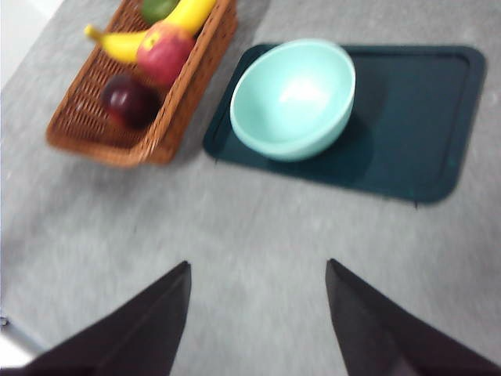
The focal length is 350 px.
Q: L/R offset to the teal bowl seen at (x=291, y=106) from the tips? Measure in cm. A rough figure will do. Spell it out.
A: Right four centimetres.
Q: Determine the axial distance between the fingertips and the teal bowl. Measure in cm. A rough figure will do. Spell it out.
A: Twenty-eight centimetres.
Q: Are my finger tips less than 60 centimetres off from the basket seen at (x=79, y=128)?
A: Yes.
Q: How far forward of the tool tip is the dark tray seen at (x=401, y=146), along the tool axis? Measure in cm. A rough figure will do. Spell it out.
A: Twenty-one centimetres.
Q: What's the lateral misalignment of the dark tray relative to the jaws? Measure in cm. A rough figure will do. Spell it out.
A: Right thirteen centimetres.
